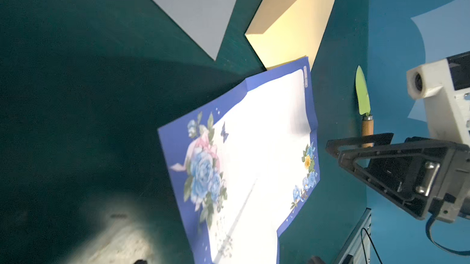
Is the yellow envelope to the gripper's left or to its right?
Answer: I'm going with right.
I need to center on the paper at pixel <240, 151>. Shift left or right?
Answer: Right, no doubt.
What is the depth gap between the gripper fingertips and the paper at pixel <240, 151>, along the approach direction only?
Answer: That'd be 97 millimeters.
How far away from the viewer does the yellow envelope sit?
Answer: Roughly 223 millimeters.
